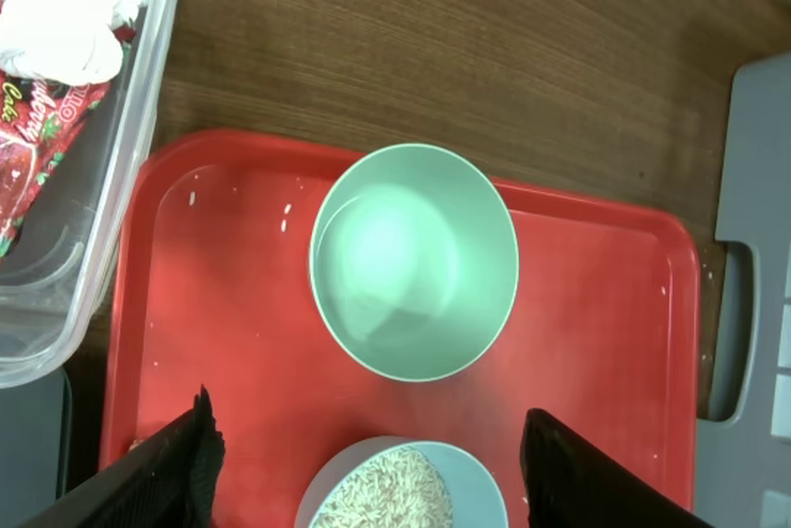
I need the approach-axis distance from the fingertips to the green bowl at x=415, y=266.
~191 millimetres
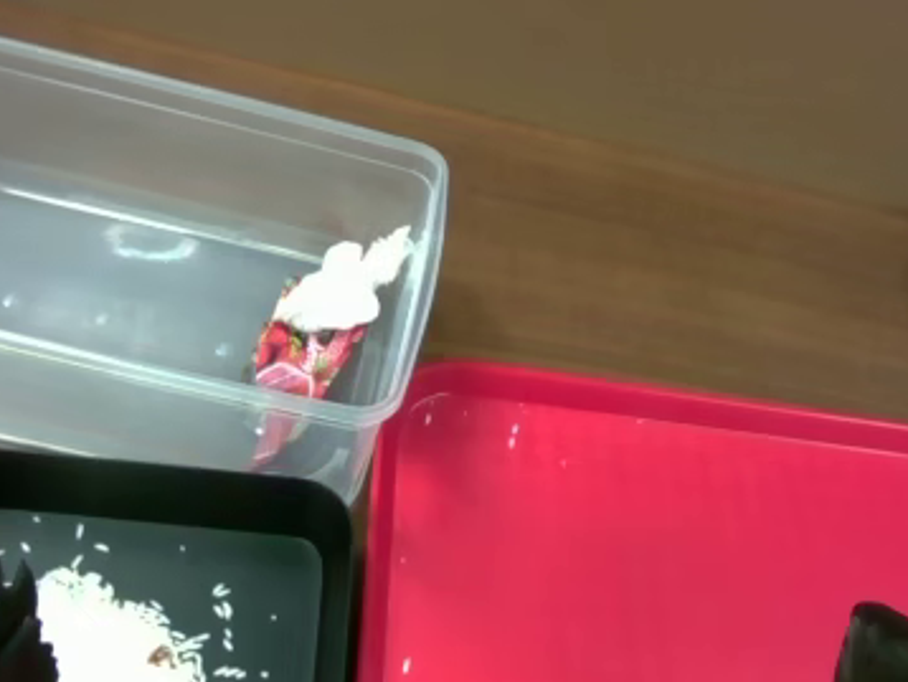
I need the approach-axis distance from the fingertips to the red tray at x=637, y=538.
~279 millimetres
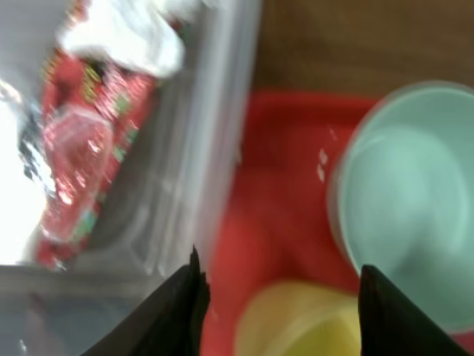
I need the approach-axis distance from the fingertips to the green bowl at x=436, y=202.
~133 millimetres
